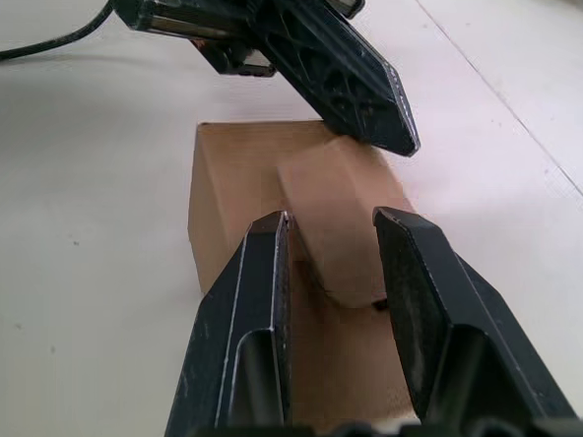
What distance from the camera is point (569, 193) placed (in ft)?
0.791

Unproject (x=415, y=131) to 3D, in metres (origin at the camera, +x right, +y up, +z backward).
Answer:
(0.039, 0.027, -0.120)

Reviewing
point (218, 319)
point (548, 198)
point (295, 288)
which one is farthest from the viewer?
point (548, 198)

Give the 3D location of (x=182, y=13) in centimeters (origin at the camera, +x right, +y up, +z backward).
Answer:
(-3.1, 5.9, -10.8)

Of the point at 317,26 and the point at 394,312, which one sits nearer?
the point at 394,312

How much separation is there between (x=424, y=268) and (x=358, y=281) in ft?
0.105

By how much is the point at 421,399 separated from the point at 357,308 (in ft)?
0.098

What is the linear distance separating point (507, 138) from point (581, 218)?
0.069 m

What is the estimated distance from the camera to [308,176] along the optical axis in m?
0.116

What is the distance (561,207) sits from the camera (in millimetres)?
232

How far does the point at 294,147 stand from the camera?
0.421 feet

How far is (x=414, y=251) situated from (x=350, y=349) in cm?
3.3

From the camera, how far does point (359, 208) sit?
110mm

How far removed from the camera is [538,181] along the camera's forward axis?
0.240 metres

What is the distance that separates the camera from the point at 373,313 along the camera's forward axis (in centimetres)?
9.7

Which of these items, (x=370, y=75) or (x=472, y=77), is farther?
(x=472, y=77)

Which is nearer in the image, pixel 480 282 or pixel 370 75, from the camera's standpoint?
pixel 480 282

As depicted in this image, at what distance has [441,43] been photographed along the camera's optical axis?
1.040 feet

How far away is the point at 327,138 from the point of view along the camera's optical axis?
0.130 metres

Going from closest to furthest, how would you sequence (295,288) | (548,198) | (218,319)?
(218,319)
(295,288)
(548,198)

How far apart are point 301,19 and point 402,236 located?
0.084m

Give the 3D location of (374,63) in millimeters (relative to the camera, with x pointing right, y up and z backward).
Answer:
(26, 49, -121)
